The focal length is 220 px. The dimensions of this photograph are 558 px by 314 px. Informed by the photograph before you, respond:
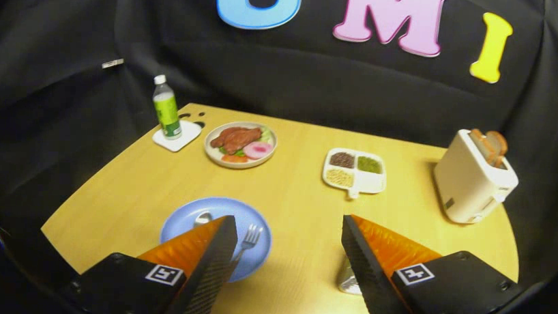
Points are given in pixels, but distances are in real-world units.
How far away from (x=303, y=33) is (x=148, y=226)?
73.2 cm

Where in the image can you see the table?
[289,302]

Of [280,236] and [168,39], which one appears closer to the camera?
[280,236]

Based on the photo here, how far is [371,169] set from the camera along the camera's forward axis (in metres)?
0.542

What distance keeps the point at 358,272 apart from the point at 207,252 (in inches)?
3.25

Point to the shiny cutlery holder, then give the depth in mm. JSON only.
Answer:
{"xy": [348, 282], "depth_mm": 280}

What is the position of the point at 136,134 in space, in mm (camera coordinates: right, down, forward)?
(-734, -107, 981)

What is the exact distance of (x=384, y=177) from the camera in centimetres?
51.5

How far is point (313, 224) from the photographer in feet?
1.378

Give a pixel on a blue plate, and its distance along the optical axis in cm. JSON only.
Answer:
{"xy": [187, 218], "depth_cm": 40.3}

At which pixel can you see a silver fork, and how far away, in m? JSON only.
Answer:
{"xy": [247, 237], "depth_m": 0.382}

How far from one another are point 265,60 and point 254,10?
8.04 inches

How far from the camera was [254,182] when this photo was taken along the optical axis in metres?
0.520

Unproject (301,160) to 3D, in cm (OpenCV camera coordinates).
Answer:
(5.9, 1.0, 60.0)

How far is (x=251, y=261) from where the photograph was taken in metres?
0.339

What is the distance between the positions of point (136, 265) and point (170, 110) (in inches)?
23.82

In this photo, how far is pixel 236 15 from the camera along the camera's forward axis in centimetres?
58.7

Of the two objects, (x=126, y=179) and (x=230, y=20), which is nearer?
(x=126, y=179)

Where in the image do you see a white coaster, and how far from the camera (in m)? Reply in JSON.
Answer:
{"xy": [172, 143], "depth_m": 0.626}

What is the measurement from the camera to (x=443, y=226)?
0.376 metres

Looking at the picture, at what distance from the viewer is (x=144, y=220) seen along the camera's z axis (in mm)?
395

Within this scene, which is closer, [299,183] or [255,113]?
[299,183]
